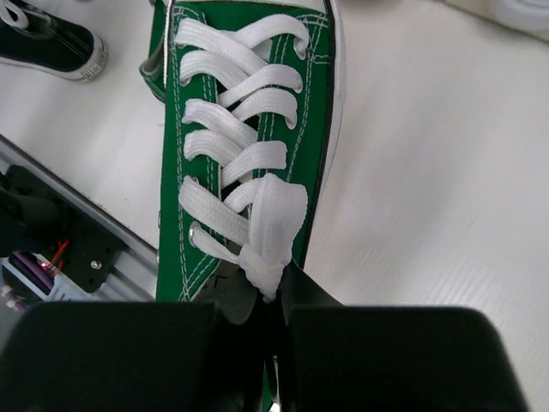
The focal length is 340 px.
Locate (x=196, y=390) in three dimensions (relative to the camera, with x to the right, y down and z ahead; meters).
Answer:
(-0.008, 0.018, 0.032)

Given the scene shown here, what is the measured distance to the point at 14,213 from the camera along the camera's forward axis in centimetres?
31.9

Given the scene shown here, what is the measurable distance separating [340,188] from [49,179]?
0.354m

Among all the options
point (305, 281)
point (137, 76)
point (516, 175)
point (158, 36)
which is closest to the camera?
point (305, 281)

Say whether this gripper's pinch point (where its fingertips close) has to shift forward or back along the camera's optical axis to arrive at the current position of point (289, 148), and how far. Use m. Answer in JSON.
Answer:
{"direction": "back", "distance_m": 0.019}

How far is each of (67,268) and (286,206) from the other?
0.381 m

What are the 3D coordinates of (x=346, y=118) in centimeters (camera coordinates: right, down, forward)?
(7.1, -8.7, 33.6)

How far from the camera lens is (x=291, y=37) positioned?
13.2 centimetres

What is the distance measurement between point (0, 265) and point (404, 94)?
0.517 m

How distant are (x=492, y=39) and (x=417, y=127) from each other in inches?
4.18

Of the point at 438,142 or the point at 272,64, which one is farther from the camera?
the point at 438,142

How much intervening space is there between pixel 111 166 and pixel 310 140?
339 mm

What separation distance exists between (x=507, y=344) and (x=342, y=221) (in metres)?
0.172

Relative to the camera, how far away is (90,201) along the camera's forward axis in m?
0.402

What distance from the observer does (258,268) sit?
0.103 meters

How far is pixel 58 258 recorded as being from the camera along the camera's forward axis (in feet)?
1.272

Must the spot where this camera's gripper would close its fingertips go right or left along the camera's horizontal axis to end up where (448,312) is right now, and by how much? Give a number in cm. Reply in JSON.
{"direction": "right", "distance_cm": 2.0}

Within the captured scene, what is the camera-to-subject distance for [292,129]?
0.431ft

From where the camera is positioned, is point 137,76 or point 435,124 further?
point 137,76

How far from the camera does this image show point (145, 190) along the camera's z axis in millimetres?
383

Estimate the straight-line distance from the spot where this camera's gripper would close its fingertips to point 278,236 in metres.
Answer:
0.047

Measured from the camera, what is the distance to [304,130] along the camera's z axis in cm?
13.3

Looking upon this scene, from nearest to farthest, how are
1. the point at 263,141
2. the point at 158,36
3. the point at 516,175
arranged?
the point at 263,141, the point at 516,175, the point at 158,36

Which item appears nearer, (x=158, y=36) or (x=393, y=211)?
(x=393, y=211)

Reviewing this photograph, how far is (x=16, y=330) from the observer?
0.108 ft

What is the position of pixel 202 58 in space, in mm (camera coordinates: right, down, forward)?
(-29, -58, 131)

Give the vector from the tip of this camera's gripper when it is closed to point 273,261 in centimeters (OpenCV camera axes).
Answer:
(0.2, -0.1, -4.5)
